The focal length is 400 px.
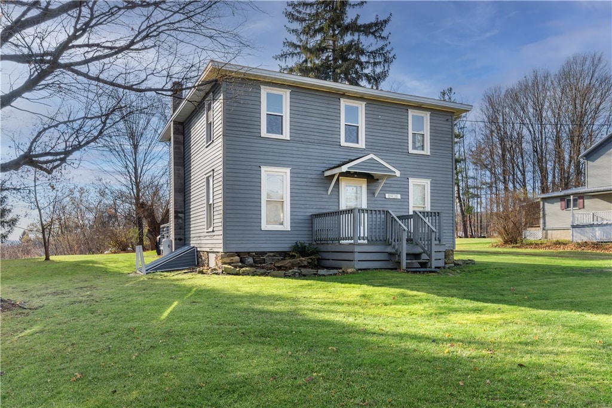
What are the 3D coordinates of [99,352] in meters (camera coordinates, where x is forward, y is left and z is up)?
(4.67, 2.39, -1.71)

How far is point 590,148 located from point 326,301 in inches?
1228

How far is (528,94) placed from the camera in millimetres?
39031

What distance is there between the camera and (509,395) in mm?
3480

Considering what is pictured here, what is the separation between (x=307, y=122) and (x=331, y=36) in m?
15.9

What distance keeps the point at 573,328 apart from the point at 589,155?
31.5 metres

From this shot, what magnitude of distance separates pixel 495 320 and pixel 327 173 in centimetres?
813

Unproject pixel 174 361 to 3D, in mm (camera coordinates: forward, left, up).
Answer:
(4254, 1390, -1661)

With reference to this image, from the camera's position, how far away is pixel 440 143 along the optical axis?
1564 centimetres

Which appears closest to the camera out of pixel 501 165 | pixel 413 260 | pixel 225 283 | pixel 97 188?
pixel 225 283

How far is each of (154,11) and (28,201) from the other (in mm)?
5087

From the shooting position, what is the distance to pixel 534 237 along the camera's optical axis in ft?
104

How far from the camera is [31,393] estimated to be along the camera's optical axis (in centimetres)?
372

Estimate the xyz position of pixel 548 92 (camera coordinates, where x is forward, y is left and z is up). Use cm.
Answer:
(3800, -2283, 1050)

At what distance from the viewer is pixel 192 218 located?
51.6 feet

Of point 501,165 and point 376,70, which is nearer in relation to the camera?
point 376,70

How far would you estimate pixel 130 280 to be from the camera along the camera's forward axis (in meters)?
10.9

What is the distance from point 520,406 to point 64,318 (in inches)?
248

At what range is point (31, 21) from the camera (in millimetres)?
5109

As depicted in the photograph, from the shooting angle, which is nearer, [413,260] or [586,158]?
[413,260]

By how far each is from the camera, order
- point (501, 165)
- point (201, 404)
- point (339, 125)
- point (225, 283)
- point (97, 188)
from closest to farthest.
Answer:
point (201, 404) < point (225, 283) < point (339, 125) < point (97, 188) < point (501, 165)

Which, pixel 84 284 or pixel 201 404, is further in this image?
pixel 84 284

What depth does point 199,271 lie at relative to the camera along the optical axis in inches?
490
